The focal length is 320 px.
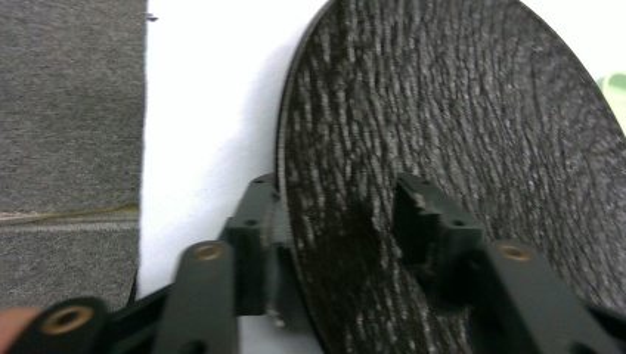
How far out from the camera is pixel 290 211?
87mm

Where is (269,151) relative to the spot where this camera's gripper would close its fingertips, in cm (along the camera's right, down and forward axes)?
(-2.6, -1.7, 0.9)

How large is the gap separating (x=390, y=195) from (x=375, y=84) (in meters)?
0.041

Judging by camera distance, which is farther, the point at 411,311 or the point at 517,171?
the point at 517,171

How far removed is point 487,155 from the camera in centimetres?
15.0

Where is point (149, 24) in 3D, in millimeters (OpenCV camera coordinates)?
(-59, -56, 116)

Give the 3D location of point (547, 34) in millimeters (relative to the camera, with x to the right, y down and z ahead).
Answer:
(129, -79, 176)

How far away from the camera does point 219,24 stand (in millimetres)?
126

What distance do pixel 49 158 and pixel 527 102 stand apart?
3.216 ft

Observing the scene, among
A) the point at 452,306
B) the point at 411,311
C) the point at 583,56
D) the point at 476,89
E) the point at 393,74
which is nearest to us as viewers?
the point at 452,306

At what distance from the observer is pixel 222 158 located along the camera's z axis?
0.114m

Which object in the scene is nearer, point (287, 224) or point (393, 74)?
point (287, 224)

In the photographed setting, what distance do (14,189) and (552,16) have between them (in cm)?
103.0

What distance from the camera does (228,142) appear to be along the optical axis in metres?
0.117

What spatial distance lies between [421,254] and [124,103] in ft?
3.212

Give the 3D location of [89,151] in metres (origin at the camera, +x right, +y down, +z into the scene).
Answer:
(-0.574, -0.067, 0.815)

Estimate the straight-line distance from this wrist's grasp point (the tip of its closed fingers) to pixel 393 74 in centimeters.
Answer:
5.3

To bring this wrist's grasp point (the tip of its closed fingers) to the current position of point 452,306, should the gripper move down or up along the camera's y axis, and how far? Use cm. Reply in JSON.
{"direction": "down", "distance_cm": 2.2}

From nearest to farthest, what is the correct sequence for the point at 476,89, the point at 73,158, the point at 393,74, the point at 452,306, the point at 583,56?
the point at 452,306 < the point at 393,74 < the point at 476,89 < the point at 583,56 < the point at 73,158

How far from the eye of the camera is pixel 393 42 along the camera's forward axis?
0.126 meters

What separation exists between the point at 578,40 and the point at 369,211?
0.251 meters

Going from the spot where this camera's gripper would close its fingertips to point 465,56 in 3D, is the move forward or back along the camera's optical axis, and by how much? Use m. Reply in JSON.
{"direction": "forward", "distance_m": 0.042}

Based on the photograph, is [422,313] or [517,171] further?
[517,171]

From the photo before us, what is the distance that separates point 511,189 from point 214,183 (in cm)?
13.7

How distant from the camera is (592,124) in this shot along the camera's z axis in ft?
0.596

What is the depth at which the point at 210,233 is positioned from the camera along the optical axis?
0.107 m

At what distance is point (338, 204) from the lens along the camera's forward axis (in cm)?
9.6
